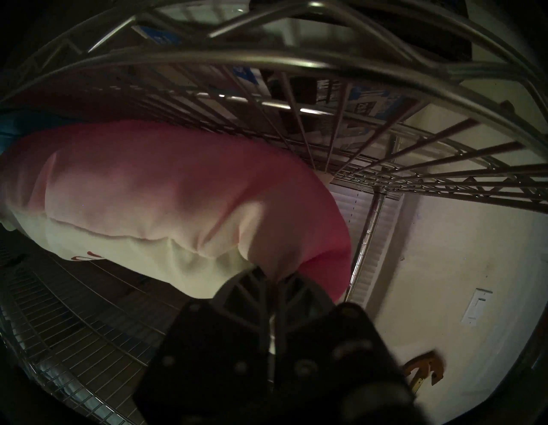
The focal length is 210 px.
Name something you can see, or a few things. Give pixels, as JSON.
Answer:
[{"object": "fabric", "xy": [177, 207]}, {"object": "shelf wires", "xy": [386, 139]}]

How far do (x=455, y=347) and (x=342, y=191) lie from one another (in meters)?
0.615

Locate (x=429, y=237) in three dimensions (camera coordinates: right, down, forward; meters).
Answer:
(0.405, 0.069, 0.493)

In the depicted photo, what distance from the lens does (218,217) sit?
11.5 cm

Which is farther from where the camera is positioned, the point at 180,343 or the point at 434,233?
the point at 434,233

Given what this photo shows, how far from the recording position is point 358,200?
0.587 metres

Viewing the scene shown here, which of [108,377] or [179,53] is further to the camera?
[108,377]

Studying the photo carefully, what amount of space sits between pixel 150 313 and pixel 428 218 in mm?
685

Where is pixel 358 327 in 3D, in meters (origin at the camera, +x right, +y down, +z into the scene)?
(0.029, 0.039, 0.065)

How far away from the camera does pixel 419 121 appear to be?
457 millimetres

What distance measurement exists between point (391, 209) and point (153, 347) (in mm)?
614

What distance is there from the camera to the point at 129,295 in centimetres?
42.5

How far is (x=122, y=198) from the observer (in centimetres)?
11.9

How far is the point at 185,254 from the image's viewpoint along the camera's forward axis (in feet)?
0.413

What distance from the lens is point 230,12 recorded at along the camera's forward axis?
89 mm

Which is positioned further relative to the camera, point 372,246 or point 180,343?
point 372,246

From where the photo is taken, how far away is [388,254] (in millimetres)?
540

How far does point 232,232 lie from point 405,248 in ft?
1.807
